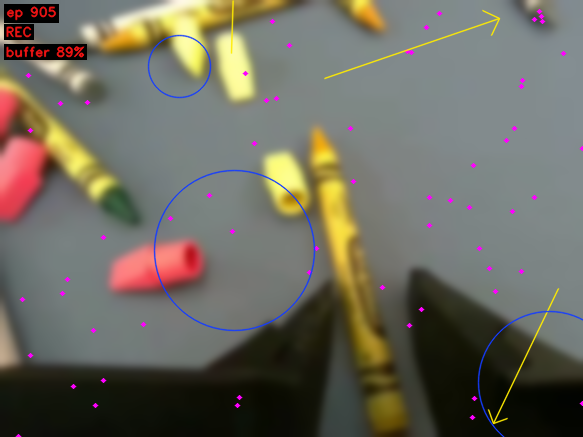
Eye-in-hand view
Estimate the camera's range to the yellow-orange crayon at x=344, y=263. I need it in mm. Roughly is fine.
103 millimeters

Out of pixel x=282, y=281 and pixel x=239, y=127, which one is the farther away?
pixel x=239, y=127

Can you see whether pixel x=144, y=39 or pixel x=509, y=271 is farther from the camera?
pixel x=144, y=39

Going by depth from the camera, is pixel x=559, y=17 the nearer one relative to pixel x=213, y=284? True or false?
false

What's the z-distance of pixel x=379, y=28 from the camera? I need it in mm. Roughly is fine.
153 millimeters

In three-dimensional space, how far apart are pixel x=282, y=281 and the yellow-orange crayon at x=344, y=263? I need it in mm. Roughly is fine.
18 millimeters

